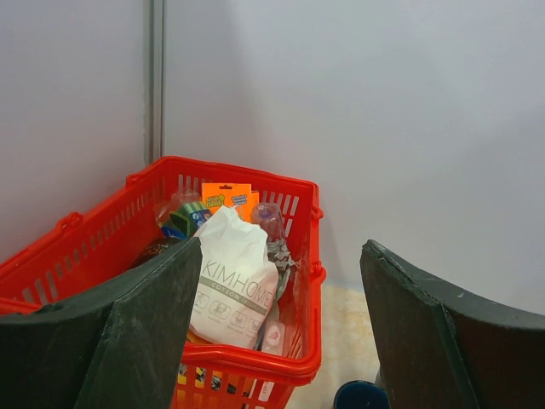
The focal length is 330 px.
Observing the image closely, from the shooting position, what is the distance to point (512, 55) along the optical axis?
0.544m

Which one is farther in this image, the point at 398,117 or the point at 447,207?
the point at 447,207

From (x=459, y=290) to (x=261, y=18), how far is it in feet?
1.958

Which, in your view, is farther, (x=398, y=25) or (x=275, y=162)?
(x=275, y=162)

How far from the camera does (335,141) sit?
25.35 inches

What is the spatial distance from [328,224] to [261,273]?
332mm

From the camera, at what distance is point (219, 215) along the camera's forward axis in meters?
0.471

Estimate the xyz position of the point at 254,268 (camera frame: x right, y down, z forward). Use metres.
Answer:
(-0.028, 0.080, 0.417)

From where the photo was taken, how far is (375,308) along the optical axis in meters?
0.125

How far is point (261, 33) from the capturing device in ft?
1.904

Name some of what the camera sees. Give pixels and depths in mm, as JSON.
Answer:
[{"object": "white pouch", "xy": [234, 281], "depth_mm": 403}]

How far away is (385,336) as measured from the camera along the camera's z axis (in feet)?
0.369

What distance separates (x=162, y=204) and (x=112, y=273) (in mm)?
168

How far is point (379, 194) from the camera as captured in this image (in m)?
0.678

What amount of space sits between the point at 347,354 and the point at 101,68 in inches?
24.36

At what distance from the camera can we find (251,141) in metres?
0.667

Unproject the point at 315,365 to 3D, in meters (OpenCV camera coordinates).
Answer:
(0.032, 0.133, 0.274)

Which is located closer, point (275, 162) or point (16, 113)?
point (16, 113)
